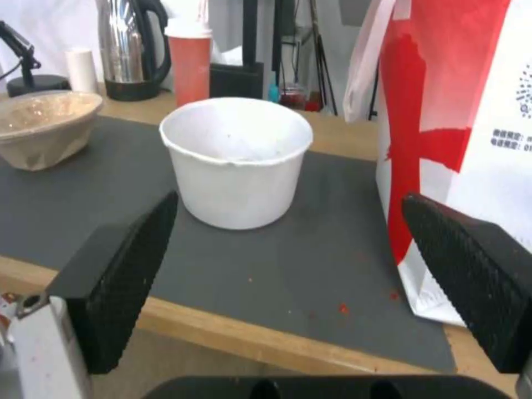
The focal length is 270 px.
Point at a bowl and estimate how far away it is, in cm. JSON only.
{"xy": [237, 148], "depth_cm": 54.0}
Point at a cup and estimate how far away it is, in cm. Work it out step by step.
Location: (189, 36)
Opposite edges: (171, 63), (209, 57)
Span in the image = sqrt((209 - 171)**2 + (63 - 57)**2) = 38 px
Physical span ~ 7.1 cm
Distance from the camera = focal length * physical span / span in the image = 270 * 7.1 / 38 = 50.4 cm
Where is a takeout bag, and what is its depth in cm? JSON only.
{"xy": [453, 57], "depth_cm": 24.2}
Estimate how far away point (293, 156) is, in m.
0.353
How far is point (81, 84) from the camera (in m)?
0.776
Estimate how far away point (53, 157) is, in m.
0.484
